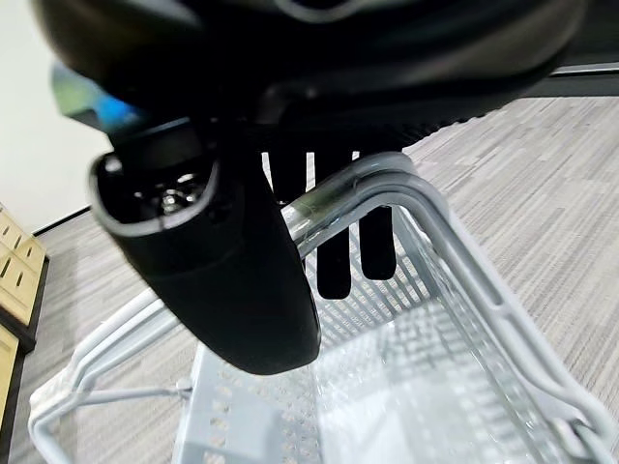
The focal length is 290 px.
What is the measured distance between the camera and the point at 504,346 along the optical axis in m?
0.107

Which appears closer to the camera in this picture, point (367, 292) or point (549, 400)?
point (549, 400)

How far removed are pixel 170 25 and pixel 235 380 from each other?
304 millimetres

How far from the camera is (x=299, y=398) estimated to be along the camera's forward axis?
351 mm

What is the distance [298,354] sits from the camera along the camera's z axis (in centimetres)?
7.9

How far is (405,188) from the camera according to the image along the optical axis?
0.101 m

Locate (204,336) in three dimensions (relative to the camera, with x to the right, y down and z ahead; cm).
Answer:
(-2.4, 2.2, 6.6)

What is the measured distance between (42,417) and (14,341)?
1.555 metres

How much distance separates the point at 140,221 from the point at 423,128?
6.2 centimetres

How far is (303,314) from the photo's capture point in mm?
73

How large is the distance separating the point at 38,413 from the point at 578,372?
85.0 cm

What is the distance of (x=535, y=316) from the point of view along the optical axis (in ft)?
2.347

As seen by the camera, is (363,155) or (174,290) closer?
(174,290)

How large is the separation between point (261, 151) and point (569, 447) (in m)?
0.173

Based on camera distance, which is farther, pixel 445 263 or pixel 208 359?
pixel 208 359

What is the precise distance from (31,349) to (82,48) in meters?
1.799

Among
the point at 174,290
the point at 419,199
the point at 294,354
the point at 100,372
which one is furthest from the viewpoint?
the point at 100,372

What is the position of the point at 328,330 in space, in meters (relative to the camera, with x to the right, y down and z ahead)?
(0.027, 0.122, 0.403)

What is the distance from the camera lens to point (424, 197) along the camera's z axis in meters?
0.104

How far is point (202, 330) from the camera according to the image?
0.211 feet

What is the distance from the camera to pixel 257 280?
2.38 inches

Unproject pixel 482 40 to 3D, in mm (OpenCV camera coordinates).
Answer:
(27, -32, 46)

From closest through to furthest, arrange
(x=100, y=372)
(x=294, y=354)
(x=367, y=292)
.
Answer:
(x=294, y=354) → (x=100, y=372) → (x=367, y=292)
